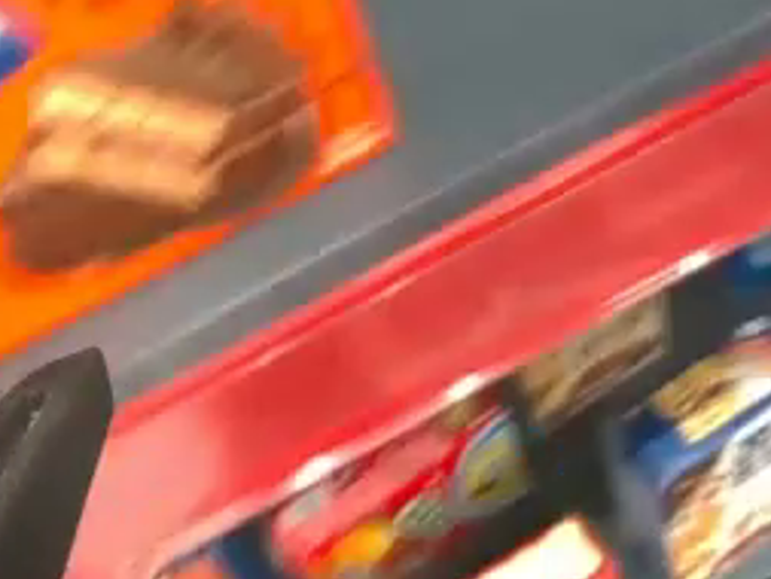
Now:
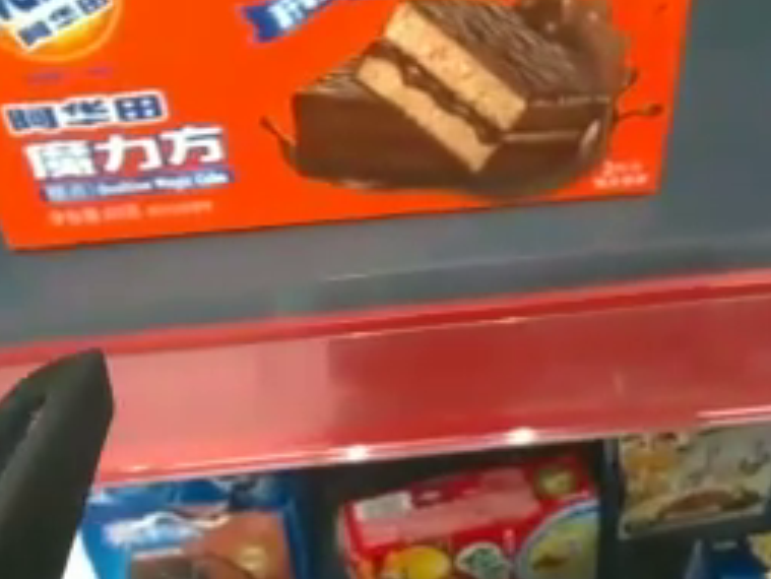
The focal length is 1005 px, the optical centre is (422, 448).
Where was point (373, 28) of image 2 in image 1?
[21, 116]
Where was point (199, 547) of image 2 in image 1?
out of view
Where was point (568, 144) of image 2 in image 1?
[282, 141]
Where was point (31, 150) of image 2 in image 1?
out of view
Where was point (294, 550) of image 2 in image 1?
out of view
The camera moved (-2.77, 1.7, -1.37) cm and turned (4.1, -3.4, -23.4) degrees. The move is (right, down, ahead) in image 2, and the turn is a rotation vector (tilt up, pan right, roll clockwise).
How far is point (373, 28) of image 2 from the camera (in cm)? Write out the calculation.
In image 1: (21, 116)
Lens distortion: small
Corrected for the turn = (21, 116) rotated by (-4.1, 3.4, 23.4) degrees = (238, 84)
Parallax in x = 238 - 373 = -135 px
Pixels from centre = 238 - 422 = -184 px
Depth = (focal length × move right - pixels from centre × move ahead) / parallax = (1005 × (-2.77) - (-184) × (-1.37)) / (-135) = (-2783.85 - 252.08) / (-135) = -3035.93 / (-135) = 22.5 cm
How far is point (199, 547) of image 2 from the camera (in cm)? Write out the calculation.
In image 1: out of view, so can't triangulate
Estimated depth ≈ 61.7 cm
